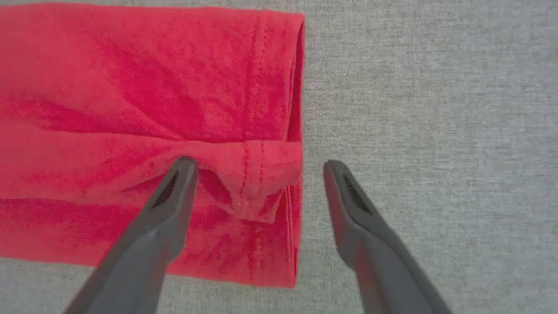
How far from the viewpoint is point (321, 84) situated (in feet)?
0.444

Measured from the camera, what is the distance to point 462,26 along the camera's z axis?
0.436 feet

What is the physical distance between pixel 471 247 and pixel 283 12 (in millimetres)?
123

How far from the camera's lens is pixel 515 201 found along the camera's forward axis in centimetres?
13.7

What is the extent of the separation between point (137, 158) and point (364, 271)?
0.092 meters

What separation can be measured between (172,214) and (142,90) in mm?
73

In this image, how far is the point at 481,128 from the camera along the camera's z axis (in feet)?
0.444

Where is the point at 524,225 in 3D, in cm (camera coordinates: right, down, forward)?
(9.7, 2.7, 13.8)

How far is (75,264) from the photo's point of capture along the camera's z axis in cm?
14.6

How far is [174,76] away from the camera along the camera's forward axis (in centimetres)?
12.7

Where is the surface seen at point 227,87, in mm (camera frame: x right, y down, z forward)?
(-20, -27, 125)

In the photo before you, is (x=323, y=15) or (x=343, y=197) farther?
(x=323, y=15)

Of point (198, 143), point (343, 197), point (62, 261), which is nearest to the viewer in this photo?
point (343, 197)

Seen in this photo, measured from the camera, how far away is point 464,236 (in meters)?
0.139

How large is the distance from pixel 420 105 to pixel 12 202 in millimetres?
188

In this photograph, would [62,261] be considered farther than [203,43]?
Yes

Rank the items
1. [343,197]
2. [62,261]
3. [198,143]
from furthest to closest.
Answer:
[62,261], [198,143], [343,197]

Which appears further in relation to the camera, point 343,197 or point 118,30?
point 118,30

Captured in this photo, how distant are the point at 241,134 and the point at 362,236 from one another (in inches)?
2.48

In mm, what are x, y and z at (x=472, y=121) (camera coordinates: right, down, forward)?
(77, -14, 135)

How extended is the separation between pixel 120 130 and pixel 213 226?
57 mm

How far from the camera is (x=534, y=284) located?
0.139m

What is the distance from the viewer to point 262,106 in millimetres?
124
